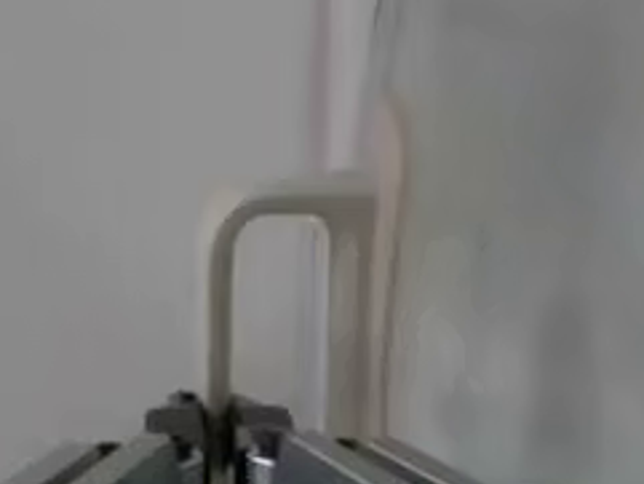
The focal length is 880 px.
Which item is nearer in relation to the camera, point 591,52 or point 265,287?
point 591,52

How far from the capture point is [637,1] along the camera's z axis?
8.81 inches

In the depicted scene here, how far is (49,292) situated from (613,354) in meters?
0.431

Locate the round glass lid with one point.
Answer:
[639,188]

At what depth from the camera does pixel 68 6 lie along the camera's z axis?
540 millimetres

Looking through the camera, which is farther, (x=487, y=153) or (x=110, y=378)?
(x=110, y=378)

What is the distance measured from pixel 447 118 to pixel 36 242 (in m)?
0.329

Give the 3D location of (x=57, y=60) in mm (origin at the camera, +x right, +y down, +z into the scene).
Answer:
(-172, -118, 547)

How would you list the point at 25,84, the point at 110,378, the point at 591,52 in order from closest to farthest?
the point at 591,52, the point at 25,84, the point at 110,378

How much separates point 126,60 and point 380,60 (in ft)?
0.630

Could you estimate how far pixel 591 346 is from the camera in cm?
25.0

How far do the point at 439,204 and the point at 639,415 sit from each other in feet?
0.489

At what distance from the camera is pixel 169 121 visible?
57.1cm

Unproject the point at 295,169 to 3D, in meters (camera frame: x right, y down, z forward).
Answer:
(-0.020, -0.048, 0.594)

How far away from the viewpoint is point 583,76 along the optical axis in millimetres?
249

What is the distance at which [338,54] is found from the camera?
0.540m

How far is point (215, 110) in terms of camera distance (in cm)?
57.5

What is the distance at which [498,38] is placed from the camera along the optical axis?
303 mm
